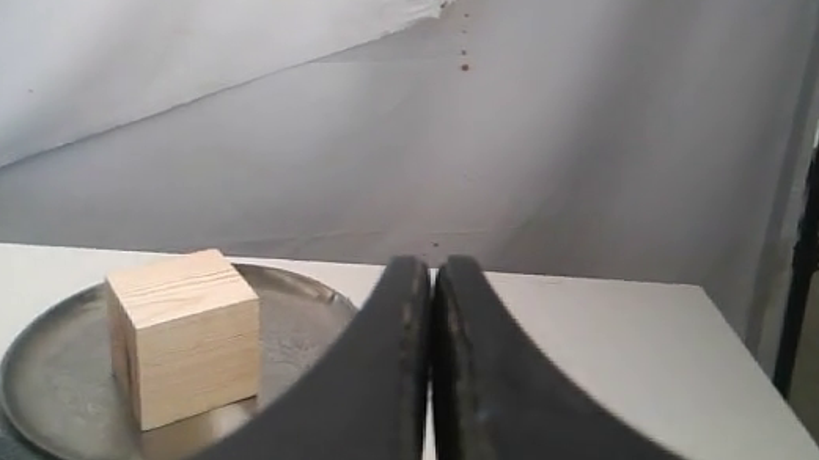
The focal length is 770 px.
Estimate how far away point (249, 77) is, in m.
0.981
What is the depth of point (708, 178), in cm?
105.8
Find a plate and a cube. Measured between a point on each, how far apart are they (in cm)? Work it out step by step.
Plate: pixel (54, 380), depth ≈ 54.9 cm
Cube: pixel (183, 335), depth ≈ 50.7 cm
Offset across the image ≈ 11.1 cm
Depth offset = 54.9 - 50.7 = 4.2 cm
Total distance = √(offset across the image² + depth offset²) = √(11.1² + 4.2²) = 11.9 cm
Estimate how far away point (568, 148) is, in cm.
103.5
